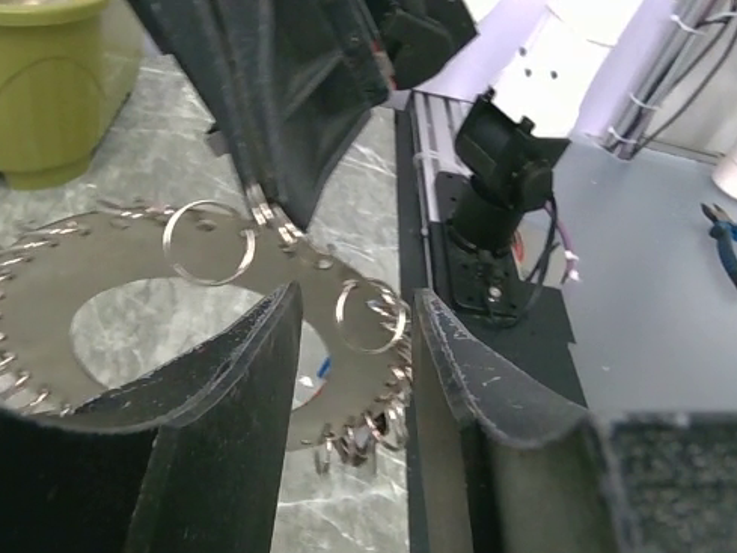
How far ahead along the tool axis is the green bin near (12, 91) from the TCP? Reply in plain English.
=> The green bin near (12, 91) is 25.7 cm ahead.
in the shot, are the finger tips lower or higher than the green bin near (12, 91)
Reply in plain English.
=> In the shot, the finger tips appear lower than the green bin near (12, 91).
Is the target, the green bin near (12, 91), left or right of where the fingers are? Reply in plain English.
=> Left.
